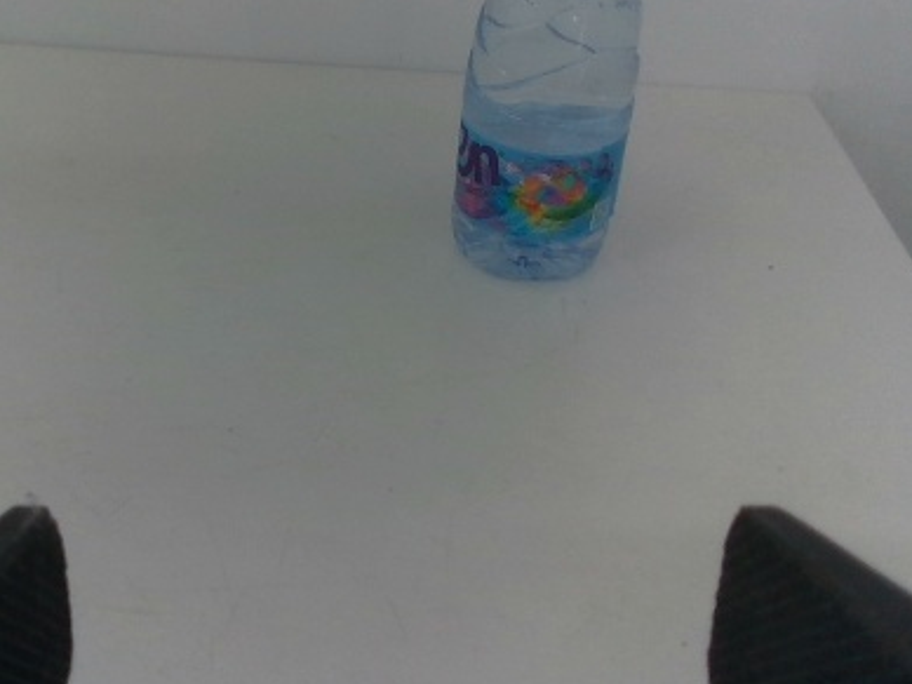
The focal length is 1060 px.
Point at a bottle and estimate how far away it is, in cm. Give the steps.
Location: (553, 66)
Opposite edges: (467, 64), (633, 89)
Size in the image = √((633 - 467)² + (89 - 64)²) = 168 px
True size ≈ 6.3 cm
Depth = focal length · true size / size in the image = 1060 · 6.3 / 168 = 39.8 cm
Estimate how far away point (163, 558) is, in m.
0.32
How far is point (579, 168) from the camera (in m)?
0.41
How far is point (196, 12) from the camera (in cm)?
61.3
